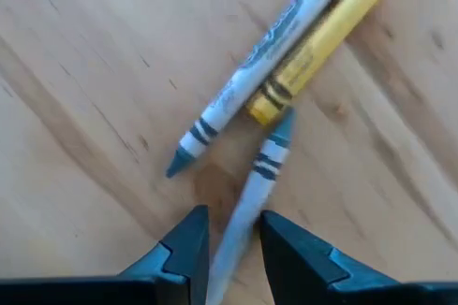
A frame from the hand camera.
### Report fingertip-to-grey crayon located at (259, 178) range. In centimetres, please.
approx 1.8 centimeters

